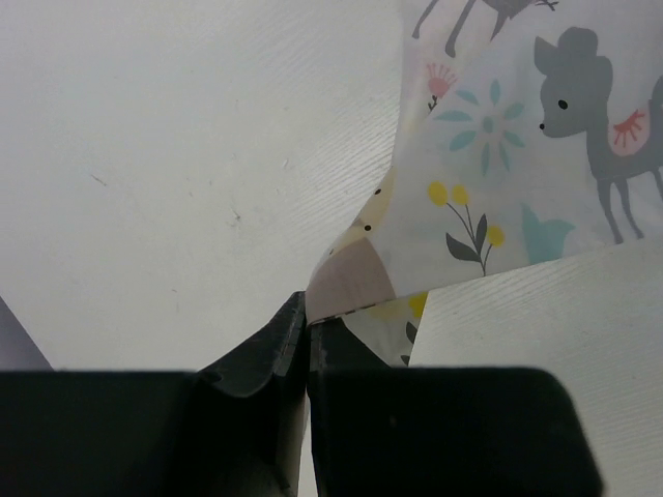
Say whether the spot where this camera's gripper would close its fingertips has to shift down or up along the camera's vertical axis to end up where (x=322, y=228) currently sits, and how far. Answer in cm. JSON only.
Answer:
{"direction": "up", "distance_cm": 3.7}

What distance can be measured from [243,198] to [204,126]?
0.200 ft

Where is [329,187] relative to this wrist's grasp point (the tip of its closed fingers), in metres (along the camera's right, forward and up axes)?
(0.008, 0.143, 0.066)

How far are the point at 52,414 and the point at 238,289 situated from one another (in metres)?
0.310

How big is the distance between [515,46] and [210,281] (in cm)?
27.4

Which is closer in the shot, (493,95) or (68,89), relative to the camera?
(493,95)

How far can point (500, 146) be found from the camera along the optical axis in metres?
0.236

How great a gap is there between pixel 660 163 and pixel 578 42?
0.082 meters

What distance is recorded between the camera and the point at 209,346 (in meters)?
0.362

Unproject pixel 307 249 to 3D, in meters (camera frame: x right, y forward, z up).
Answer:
(-0.015, 0.310, 0.005)

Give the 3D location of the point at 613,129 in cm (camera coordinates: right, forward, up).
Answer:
(16.3, 22.7, 7.1)

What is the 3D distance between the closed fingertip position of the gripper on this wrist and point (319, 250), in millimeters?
160

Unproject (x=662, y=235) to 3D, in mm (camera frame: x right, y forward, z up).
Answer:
(204, 244, 12)

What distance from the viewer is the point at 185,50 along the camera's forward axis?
294 millimetres

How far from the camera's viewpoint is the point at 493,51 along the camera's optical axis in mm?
231

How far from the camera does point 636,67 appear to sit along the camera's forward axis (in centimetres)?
21.6

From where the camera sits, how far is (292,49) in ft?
0.897

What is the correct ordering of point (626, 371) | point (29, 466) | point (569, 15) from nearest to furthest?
1. point (29, 466)
2. point (569, 15)
3. point (626, 371)

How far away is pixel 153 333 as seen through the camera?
0.376 m

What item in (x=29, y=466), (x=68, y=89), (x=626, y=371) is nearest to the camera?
(x=29, y=466)

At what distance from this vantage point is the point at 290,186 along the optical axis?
300mm

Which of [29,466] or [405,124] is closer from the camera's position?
[29,466]

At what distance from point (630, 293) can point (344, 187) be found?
0.657ft

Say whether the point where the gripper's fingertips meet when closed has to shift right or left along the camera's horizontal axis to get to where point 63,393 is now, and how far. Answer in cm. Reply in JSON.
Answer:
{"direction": "left", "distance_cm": 1.6}

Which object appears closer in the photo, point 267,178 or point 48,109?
point 267,178

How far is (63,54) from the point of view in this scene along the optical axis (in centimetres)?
32.1

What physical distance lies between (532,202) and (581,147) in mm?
40
